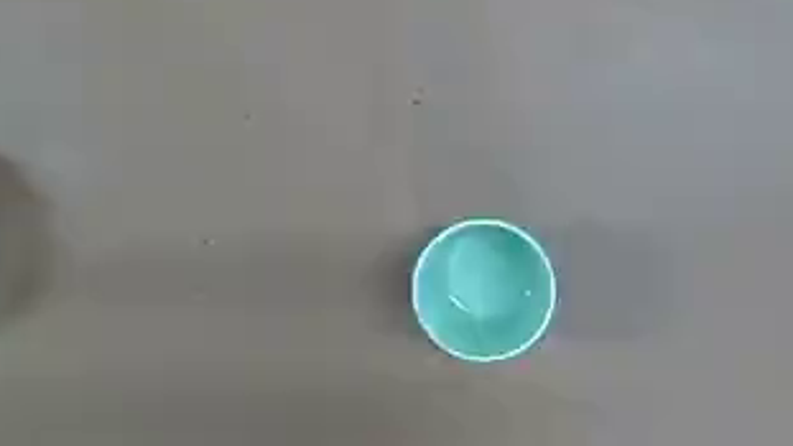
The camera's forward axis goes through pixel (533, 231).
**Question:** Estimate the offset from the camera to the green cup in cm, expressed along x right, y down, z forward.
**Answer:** [-3.0, 2.9, 59.2]

